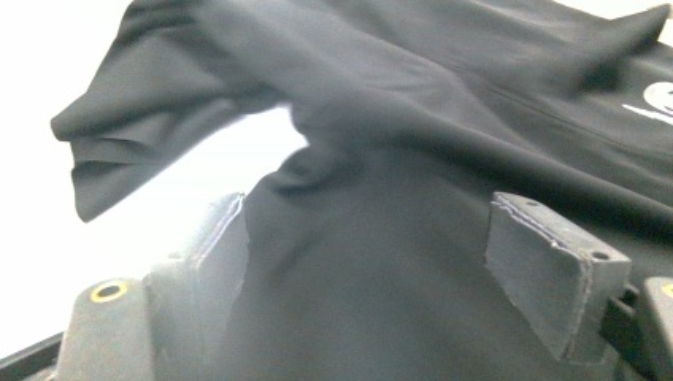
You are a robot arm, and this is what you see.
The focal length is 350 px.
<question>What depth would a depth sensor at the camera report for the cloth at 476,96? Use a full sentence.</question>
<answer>Along the camera's viewing axis, the cloth at 476,96 is 20.9 centimetres out.</answer>
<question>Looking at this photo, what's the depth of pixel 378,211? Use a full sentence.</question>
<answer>The depth of pixel 378,211 is 15.9 centimetres.</answer>
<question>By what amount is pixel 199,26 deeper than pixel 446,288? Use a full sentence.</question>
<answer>The additional distance from the camera to pixel 199,26, beyond pixel 446,288, is 6.0 centimetres.</answer>
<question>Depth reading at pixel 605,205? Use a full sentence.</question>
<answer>The depth at pixel 605,205 is 16.3 centimetres.</answer>
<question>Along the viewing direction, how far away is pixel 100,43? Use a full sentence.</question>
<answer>The range from the camera to pixel 100,43 is 22.4 centimetres.</answer>
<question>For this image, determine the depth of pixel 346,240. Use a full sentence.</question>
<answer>In this image, the depth of pixel 346,240 is roughly 14.7 centimetres.</answer>
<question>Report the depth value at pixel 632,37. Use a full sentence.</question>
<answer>The camera sees pixel 632,37 at a depth of 23.2 centimetres.</answer>
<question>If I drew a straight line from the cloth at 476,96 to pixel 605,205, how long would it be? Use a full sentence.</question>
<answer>A straight line from the cloth at 476,96 to pixel 605,205 would be 9.0 centimetres long.</answer>
